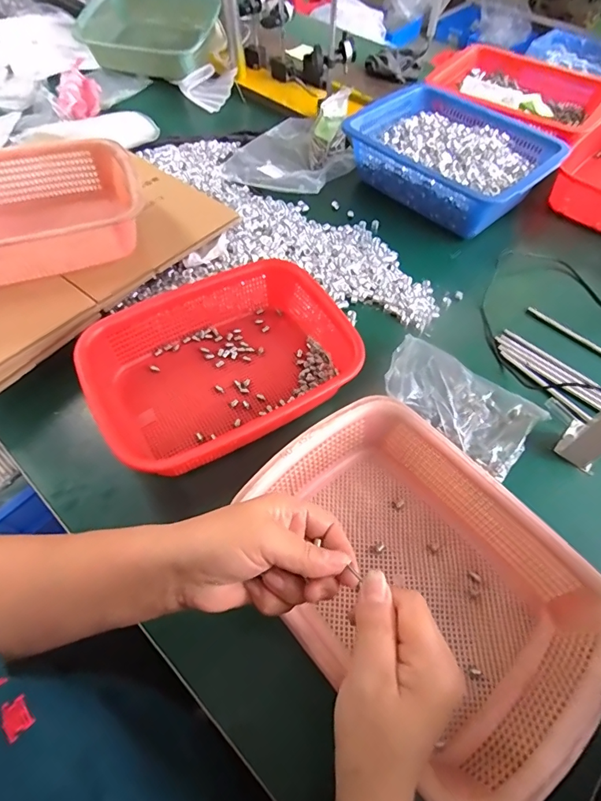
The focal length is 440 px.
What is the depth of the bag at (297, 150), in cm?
77.5
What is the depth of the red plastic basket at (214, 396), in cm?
51.9
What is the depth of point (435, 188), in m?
0.710
